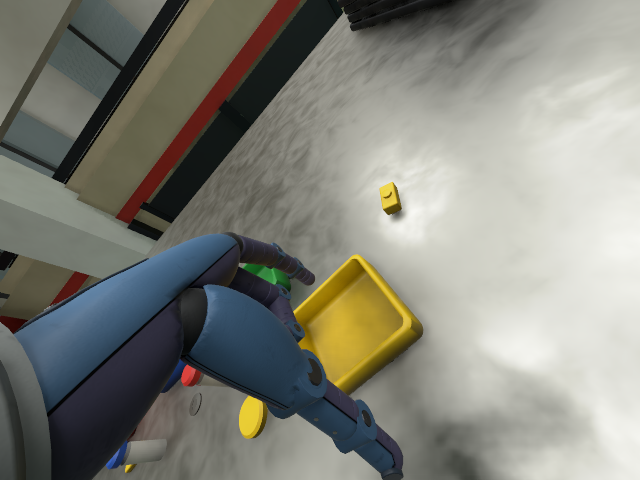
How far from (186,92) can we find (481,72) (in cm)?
234.8

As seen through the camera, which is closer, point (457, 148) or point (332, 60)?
point (457, 148)

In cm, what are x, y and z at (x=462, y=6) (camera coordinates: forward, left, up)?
(41.7, -26.0, 42.6)

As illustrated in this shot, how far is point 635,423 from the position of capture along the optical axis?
12.2cm

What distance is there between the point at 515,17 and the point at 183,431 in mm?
777

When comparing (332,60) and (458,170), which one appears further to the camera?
(332,60)

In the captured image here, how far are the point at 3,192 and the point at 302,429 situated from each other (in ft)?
8.97

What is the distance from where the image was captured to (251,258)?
0.483ft

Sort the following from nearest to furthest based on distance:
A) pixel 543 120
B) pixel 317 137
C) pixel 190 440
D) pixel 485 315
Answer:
pixel 485 315 → pixel 543 120 → pixel 190 440 → pixel 317 137

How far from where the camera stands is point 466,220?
23.0cm

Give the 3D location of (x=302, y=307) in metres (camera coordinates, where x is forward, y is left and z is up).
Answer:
(0.270, 0.021, -0.080)

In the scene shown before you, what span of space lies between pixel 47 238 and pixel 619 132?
293.7 centimetres

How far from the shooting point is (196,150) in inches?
85.08

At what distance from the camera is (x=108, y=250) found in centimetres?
205.0

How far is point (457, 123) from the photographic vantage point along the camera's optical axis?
29.6cm

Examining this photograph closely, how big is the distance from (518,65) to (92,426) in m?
0.45

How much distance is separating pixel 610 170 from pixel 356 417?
0.26m

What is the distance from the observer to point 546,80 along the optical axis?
0.25 m

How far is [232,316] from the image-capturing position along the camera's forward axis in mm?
80

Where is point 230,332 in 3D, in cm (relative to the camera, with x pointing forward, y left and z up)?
(7.8, 3.0, -3.1)

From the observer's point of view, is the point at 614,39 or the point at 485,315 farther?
the point at 614,39

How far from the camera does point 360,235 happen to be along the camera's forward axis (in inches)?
12.27

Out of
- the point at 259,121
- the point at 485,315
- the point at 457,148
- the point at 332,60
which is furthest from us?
the point at 259,121
